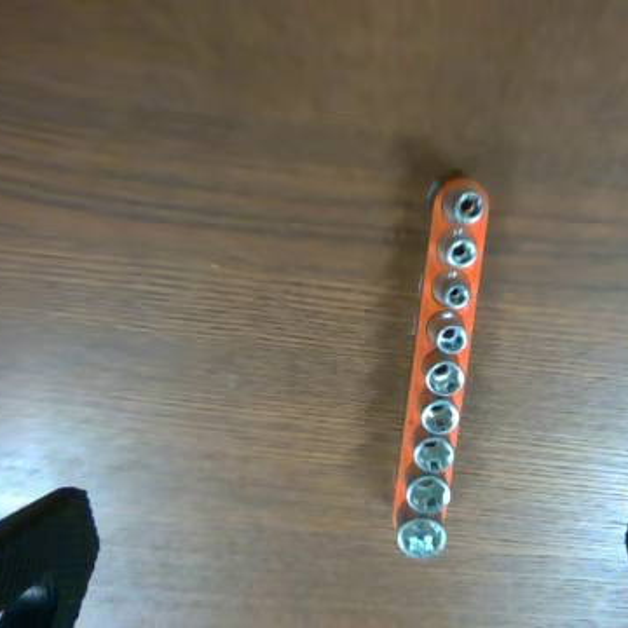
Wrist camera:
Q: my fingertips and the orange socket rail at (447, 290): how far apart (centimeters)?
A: approx. 8.4 centimeters
